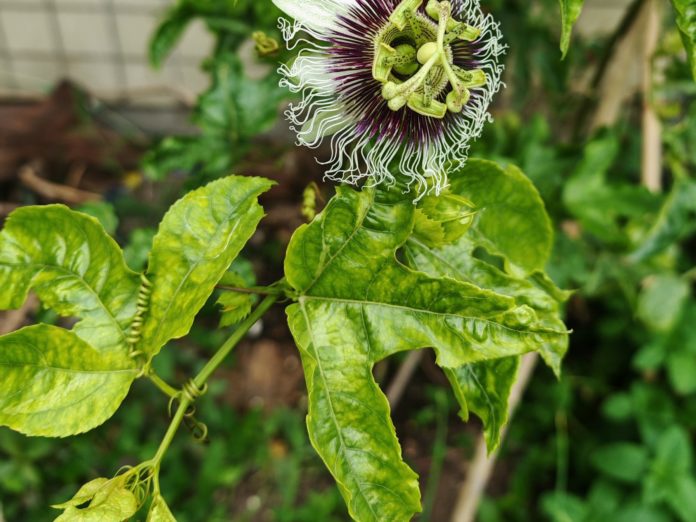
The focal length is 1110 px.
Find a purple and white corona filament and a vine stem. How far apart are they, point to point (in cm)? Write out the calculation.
Purple and white corona filament: at (388, 65), depth ~ 29.8 cm
Vine stem: at (204, 376), depth ~ 28.4 cm
Offset in the image plane ~ 9.3 cm
Depth offset = 29.8 - 28.4 = 1.4 cm
Total distance = sqrt(offset in the image plane**2 + depth offset**2) = sqrt(9.3**2 + 1.4**2) = 9.4 cm
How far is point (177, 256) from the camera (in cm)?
29.5
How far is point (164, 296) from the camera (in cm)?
29.6
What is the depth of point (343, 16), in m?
0.305
